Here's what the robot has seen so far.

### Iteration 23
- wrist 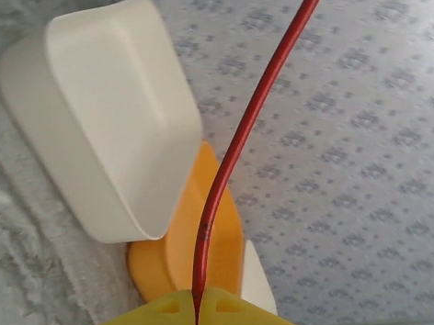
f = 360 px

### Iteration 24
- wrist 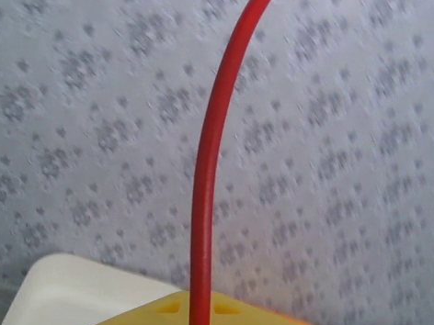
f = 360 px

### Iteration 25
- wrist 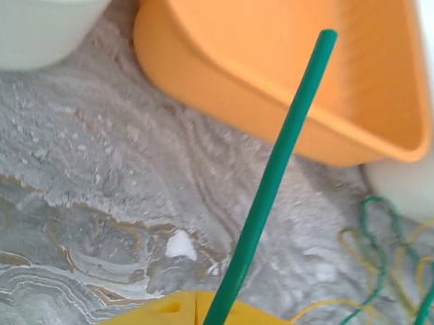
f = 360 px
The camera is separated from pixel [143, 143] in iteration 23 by 591 mm.

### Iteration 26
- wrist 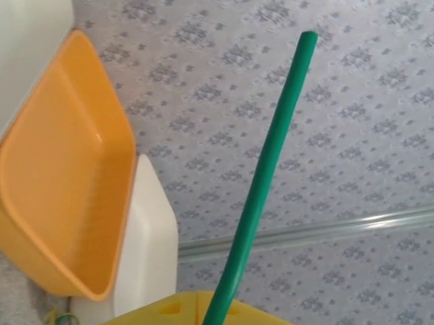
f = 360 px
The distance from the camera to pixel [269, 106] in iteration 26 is 690 mm.

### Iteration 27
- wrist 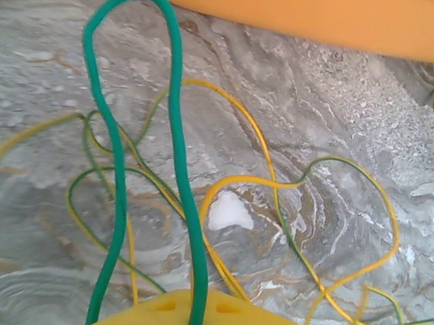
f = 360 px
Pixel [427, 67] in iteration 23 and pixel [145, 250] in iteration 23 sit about 538 mm from each other.
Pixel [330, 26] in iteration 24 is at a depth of 413 mm.
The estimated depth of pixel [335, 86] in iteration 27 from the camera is 200 mm.
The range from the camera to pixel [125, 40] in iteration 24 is 391 mm.
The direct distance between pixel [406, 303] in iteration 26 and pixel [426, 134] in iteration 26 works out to 377 mm.
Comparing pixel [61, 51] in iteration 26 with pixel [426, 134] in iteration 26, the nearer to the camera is pixel [61, 51] in iteration 26.
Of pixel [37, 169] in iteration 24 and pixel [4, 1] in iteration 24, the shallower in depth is pixel [4, 1] in iteration 24.
